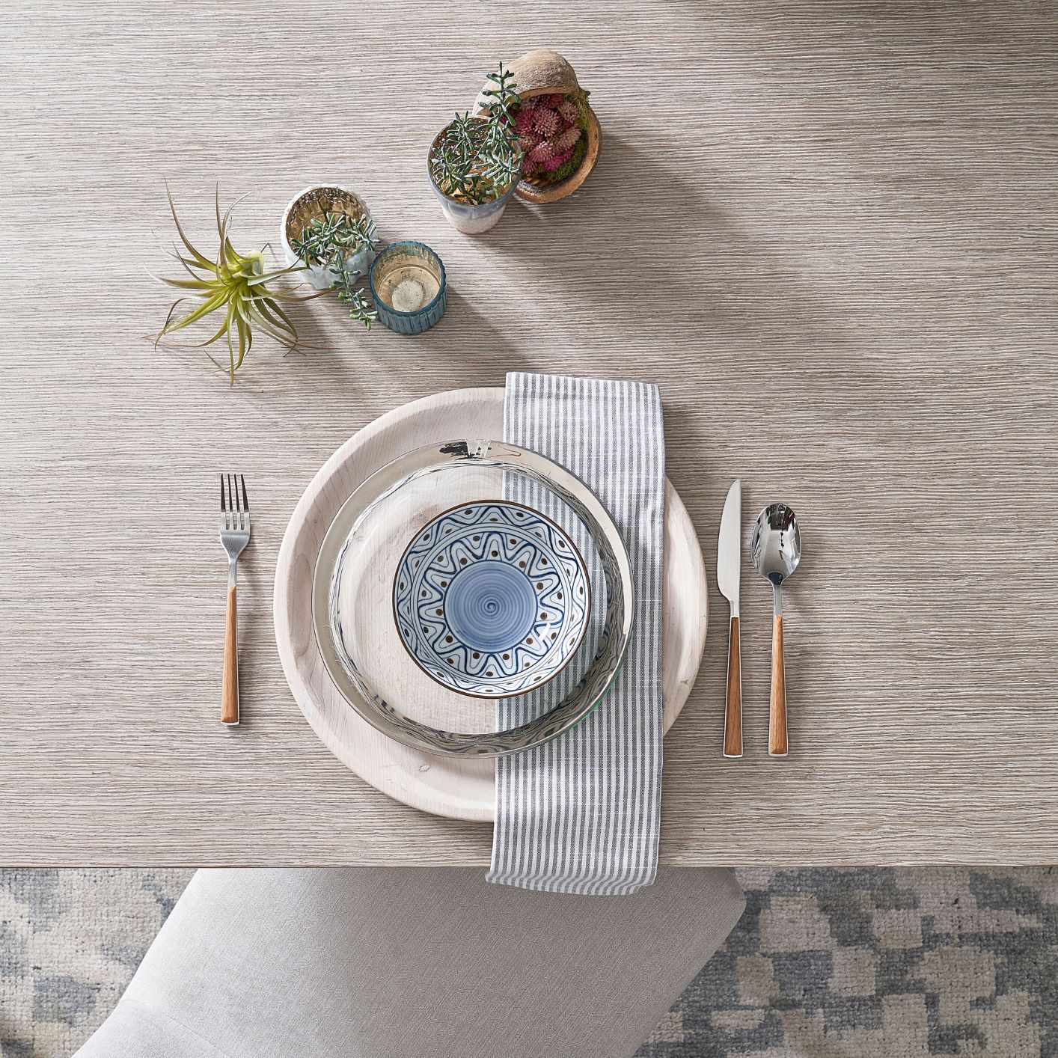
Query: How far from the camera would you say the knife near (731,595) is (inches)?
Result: From the viewpoint of this photo, the knife near (731,595) is 40.4 inches away.
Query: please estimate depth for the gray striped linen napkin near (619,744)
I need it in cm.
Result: From the lens, the gray striped linen napkin near (619,744) is about 99.5 centimetres away.
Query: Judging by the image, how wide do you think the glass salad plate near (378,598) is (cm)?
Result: The estimated width of the glass salad plate near (378,598) is 26.0 centimetres.
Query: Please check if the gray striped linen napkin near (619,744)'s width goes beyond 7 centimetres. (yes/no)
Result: Yes
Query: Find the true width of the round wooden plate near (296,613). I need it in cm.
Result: The estimated width of the round wooden plate near (296,613) is 36.2 centimetres.
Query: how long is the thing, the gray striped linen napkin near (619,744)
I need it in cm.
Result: In the real world, the longest dimension of the gray striped linen napkin near (619,744) is about 42.1 centimetres.
